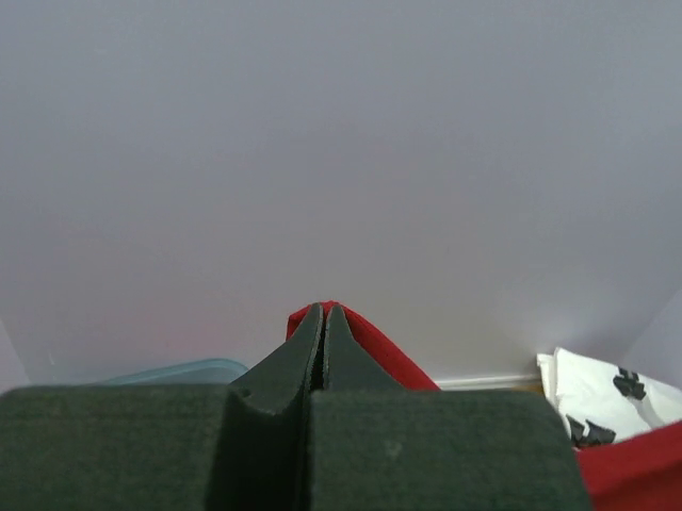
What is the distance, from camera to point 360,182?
0.568 metres

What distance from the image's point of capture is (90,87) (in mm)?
438

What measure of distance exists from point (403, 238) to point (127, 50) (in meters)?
0.421

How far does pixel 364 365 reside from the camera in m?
0.090

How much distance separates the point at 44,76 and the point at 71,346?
41.1cm

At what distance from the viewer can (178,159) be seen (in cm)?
50.3

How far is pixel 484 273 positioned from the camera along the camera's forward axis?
28.11 inches

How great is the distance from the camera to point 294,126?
0.505 meters

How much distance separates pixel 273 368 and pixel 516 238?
26.18 inches

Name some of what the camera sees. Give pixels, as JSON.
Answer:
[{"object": "cloth", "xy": [368, 341]}]

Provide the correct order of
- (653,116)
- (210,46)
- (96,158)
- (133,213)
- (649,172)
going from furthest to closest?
1. (649,172)
2. (653,116)
3. (133,213)
4. (96,158)
5. (210,46)

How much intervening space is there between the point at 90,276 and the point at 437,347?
1.976 ft

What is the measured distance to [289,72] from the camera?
46.6 centimetres

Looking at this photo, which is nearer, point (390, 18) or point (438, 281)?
point (390, 18)

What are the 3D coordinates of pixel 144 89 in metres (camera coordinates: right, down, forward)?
(-0.217, -0.186, 0.449)

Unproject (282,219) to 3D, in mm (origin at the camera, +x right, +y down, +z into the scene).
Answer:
(-85, -57, 581)

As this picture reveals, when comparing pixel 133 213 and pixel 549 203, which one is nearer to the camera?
pixel 133 213

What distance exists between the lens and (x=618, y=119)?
0.579m
